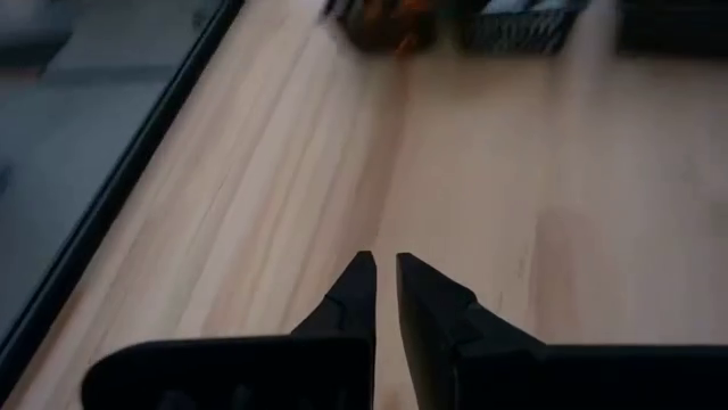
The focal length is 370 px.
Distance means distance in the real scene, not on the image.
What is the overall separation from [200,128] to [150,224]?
118 millimetres

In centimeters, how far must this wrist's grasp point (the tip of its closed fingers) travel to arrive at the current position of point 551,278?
16.3

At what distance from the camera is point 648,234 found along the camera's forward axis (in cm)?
22.8

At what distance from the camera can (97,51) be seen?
2.40m

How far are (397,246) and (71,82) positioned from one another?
287.9 cm

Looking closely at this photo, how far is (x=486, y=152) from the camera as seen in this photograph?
289mm

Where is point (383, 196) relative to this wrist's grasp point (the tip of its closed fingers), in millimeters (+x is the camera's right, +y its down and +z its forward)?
(4, -28, 184)

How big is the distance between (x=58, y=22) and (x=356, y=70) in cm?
361.3

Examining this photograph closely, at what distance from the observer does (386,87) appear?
35.4 cm

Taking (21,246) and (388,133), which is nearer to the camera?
(388,133)

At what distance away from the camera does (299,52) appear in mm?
419

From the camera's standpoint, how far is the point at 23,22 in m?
2.96

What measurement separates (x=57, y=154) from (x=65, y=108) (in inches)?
15.48

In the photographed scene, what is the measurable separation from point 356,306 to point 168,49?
2579 millimetres

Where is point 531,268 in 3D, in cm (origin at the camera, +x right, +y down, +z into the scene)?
(10.7, 3.9, 23.7)

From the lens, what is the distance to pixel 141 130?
40.4cm

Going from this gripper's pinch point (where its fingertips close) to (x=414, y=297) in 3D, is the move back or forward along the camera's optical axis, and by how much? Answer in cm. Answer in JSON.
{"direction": "back", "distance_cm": 2.6}

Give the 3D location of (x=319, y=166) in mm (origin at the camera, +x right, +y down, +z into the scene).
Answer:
(-42, -37, 328)

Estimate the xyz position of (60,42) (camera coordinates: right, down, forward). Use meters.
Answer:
(-2.197, -1.189, 2.623)

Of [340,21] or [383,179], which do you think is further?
[340,21]

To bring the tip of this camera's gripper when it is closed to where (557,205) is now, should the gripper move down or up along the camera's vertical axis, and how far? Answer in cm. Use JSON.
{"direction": "up", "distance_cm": 2.1}

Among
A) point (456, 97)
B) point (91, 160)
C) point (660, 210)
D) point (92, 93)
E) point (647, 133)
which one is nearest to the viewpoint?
point (660, 210)

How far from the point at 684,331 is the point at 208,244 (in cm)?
33.5

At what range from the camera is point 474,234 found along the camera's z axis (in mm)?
259

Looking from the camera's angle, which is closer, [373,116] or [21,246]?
[373,116]

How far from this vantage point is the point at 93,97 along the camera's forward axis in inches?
83.68

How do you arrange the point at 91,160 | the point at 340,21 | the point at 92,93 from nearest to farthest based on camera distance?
1. the point at 340,21
2. the point at 91,160
3. the point at 92,93
